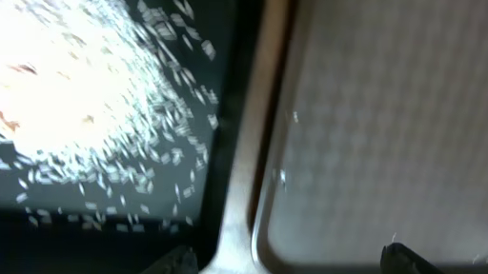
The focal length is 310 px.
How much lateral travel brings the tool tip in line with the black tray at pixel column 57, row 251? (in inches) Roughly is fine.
Left: 5 in.
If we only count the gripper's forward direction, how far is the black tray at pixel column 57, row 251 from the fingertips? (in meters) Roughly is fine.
0.07 m.
